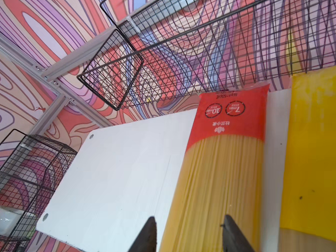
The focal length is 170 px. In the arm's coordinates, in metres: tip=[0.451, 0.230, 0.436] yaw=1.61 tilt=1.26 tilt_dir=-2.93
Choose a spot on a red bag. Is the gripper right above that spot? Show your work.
Red bag: pixel (226, 161)
Going straight down, the gripper lands at: (212, 240)
Offset right in the picture ≈ 0.020 m
Offset up in the picture ≈ 0.056 m
Picture right, in the arm's axes = (cos(yaw), sin(yaw)) = (cos(1.61), sin(1.61)) = (-0.039, 0.999)
Picture up, in the arm's axes = (-sin(yaw), cos(yaw)) = (-0.999, -0.039)
Move = offset right × picture right + offset up × picture up = 0.020 × (-0.039, 0.999) + 0.056 × (-0.999, -0.039) = (-0.057, 0.018) m
New position = tip + move = (0.451, 0.230) + (-0.057, 0.018) = (0.394, 0.248) m
Length of the move = √((-0.057)² + 0.018²) = 0.060 m
Lined up (within 0.02 m)? 0.060 ≥ 0.02, so no
